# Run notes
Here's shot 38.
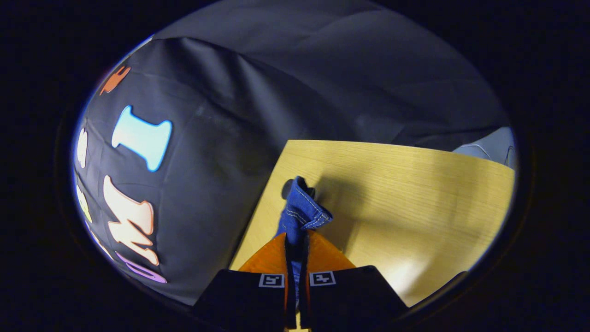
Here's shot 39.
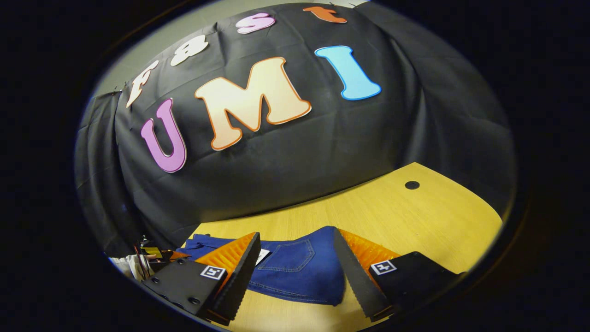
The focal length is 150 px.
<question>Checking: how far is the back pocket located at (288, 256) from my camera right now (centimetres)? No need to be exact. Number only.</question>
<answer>30</answer>
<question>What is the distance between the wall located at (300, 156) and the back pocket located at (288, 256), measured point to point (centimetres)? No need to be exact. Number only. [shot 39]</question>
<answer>36</answer>
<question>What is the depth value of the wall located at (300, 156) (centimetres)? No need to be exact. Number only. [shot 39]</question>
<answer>52</answer>
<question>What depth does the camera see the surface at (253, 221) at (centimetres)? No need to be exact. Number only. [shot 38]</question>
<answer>35</answer>
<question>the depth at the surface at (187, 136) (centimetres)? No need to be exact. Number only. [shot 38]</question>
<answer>23</answer>
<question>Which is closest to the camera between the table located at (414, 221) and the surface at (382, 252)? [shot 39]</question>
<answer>surface at (382, 252)</answer>
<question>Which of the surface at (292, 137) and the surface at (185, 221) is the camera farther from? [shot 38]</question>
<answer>surface at (292, 137)</answer>
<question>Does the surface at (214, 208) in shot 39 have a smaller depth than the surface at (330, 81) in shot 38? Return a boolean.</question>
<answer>false</answer>
